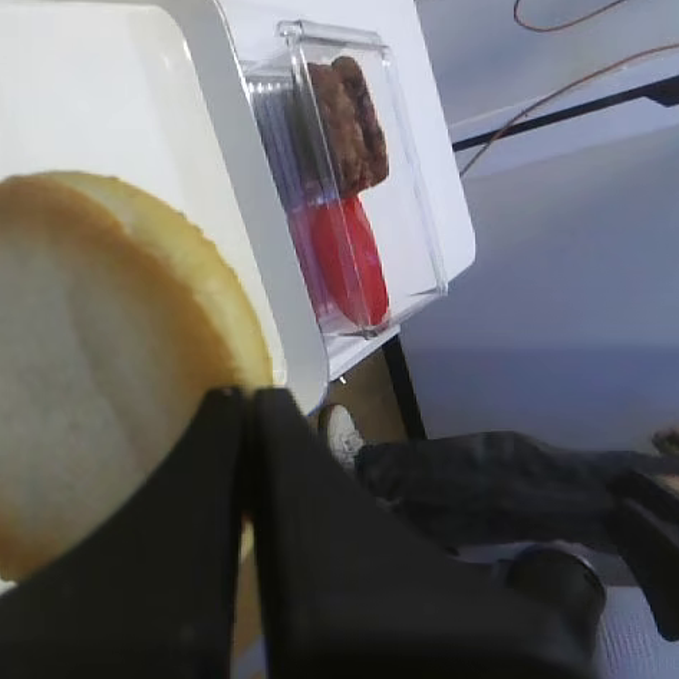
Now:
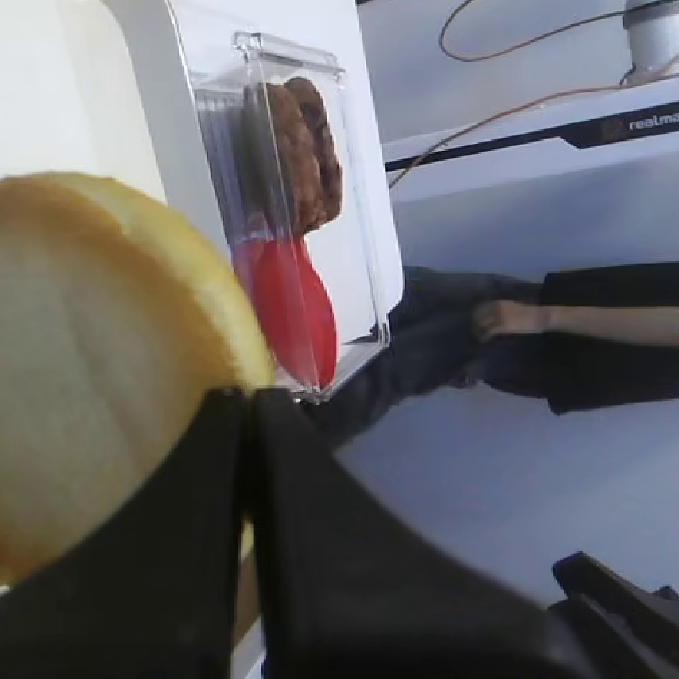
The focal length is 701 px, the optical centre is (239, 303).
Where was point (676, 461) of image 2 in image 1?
out of view
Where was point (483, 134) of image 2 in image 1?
[564, 101]
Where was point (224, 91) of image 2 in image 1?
[276, 74]
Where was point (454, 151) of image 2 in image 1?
[535, 121]
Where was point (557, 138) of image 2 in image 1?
[643, 98]
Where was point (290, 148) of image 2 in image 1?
[330, 116]
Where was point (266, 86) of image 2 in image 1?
[307, 65]
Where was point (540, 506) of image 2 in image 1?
hidden
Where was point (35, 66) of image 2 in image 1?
[110, 66]
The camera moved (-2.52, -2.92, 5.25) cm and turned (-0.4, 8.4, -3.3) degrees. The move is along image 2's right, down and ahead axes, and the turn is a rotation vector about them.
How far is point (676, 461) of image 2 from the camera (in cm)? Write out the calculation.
Match in image 1: out of view, so can't triangulate
Depth ≈ 146.6 cm
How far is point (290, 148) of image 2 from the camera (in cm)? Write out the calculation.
Match in image 1: (330, 116)
Lens distortion: small
With the camera's turn undone = (330, 116) rotated by (0.4, -8.4, 3.3) degrees = (238, 115)
Parallax in x = 238 − 290 = -52 px
Pixels from centre = 238 − 239 = -1 px
Depth = (focal length × move right − pixels from centre × move ahead) ÷ parallax = (701 × (-2.52) − (-1) × 5.25) ÷ (-52) = (-1766.52 − (-5.25)) ÷ (-52) = -1761.27 ÷ (-52) = 33.9 cm
